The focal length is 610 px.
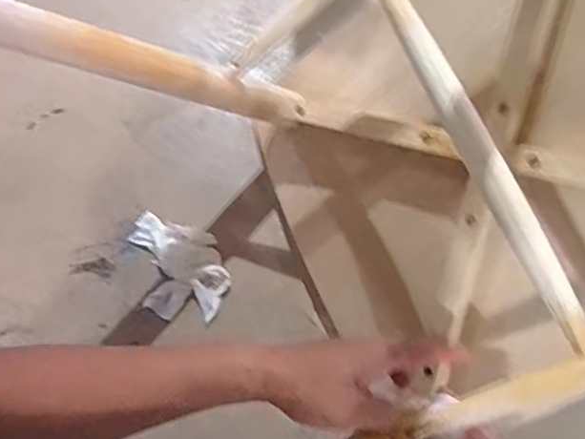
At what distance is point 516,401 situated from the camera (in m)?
0.443

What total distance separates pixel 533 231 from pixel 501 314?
0.531ft

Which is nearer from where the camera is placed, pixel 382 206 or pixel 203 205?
pixel 382 206

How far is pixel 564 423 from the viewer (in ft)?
2.291

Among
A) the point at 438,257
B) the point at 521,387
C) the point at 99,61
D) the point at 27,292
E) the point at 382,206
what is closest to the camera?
the point at 521,387

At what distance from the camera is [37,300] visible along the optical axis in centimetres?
68.9

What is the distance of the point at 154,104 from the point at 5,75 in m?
0.185

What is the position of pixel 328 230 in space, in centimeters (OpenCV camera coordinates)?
(3.8, 1.2, 67.3)

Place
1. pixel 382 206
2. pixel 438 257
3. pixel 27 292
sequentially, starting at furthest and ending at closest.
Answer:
pixel 27 292 > pixel 382 206 > pixel 438 257

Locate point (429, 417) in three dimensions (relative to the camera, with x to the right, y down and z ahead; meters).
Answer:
(0.108, 0.158, 0.485)

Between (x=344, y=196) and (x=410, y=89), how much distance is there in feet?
0.421

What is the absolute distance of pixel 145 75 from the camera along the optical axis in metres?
0.537

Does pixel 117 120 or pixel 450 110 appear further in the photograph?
pixel 117 120

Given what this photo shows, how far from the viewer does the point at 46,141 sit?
2.459 ft

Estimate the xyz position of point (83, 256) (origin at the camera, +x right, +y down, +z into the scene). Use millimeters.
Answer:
(-249, 44, 710)

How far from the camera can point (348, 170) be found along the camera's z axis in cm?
65.8

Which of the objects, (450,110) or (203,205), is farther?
(203,205)

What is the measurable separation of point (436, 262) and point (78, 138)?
46.5 centimetres

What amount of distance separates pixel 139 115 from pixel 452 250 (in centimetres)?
42.8

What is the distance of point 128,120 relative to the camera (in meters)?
0.767

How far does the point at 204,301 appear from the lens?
2.286 feet

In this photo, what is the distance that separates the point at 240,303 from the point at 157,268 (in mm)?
105

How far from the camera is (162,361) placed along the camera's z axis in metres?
0.438
